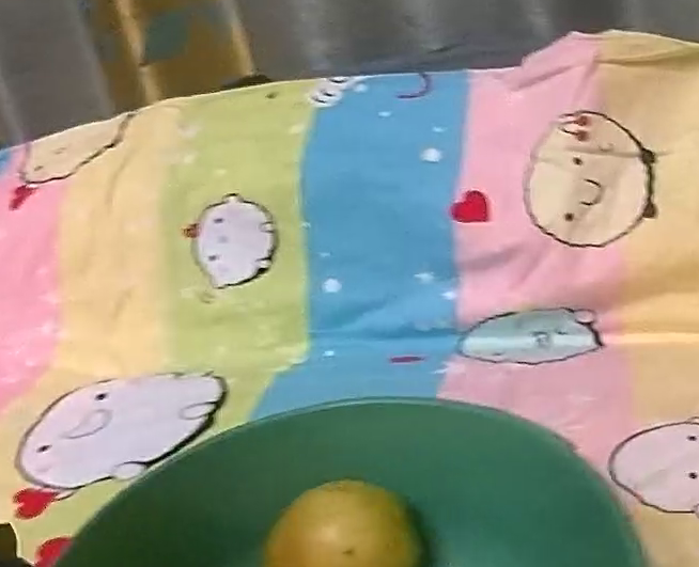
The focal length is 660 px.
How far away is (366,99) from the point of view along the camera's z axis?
0.51 m

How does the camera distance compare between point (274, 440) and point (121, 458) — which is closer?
point (274, 440)

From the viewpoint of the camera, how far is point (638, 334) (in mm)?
436

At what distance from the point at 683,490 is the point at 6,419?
0.50m

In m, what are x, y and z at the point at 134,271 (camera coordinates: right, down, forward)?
(-0.186, -0.015, 0.557)

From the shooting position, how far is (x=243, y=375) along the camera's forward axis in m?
0.48

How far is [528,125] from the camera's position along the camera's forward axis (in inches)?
17.72

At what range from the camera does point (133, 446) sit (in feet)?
1.36

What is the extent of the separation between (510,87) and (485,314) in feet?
0.56

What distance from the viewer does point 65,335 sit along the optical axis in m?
0.58

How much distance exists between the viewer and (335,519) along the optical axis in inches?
9.53

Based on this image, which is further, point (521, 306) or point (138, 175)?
point (138, 175)

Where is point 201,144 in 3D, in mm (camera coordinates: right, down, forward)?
(-120, -121, 542)

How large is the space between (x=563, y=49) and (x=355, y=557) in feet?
1.20

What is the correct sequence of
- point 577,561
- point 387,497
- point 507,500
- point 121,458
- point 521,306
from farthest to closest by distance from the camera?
point 521,306
point 121,458
point 387,497
point 507,500
point 577,561

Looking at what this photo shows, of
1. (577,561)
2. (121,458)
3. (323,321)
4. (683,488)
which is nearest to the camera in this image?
(577,561)

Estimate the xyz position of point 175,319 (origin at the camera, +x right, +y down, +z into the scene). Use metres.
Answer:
(-0.147, 0.029, 0.550)

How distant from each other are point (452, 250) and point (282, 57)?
1.835 ft

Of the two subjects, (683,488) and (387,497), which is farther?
(683,488)

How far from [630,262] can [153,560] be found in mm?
348

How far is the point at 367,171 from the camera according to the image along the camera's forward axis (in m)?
0.49

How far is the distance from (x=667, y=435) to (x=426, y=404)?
0.515ft

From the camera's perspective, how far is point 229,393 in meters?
0.46
